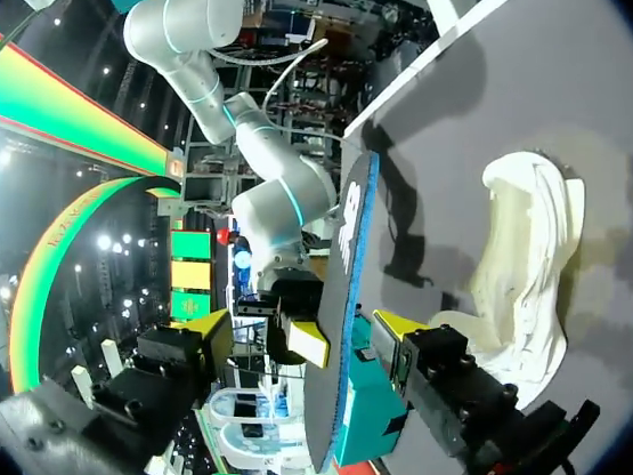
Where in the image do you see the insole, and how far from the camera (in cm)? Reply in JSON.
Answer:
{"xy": [343, 284], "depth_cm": 13.9}

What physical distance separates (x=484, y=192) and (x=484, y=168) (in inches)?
1.35

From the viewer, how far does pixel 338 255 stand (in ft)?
0.533

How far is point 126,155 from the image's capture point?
3.758 m

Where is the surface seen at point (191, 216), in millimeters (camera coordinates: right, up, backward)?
(-3749, 601, -6526)

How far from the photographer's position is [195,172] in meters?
1.999

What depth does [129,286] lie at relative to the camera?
458.9cm

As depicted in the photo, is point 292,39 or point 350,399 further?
point 292,39

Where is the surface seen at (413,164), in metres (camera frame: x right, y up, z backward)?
(0.201, 0.147, -0.454)

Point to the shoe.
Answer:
(526, 263)

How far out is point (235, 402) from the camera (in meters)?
4.557

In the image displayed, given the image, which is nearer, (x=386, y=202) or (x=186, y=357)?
(x=186, y=357)

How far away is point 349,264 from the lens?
13.5 centimetres

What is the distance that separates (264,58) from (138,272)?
579.7 cm

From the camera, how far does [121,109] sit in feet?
11.043

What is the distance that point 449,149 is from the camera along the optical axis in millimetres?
341

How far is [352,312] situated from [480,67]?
38.6 centimetres

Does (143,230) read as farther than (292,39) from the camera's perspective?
Yes

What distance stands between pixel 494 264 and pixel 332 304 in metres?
0.155
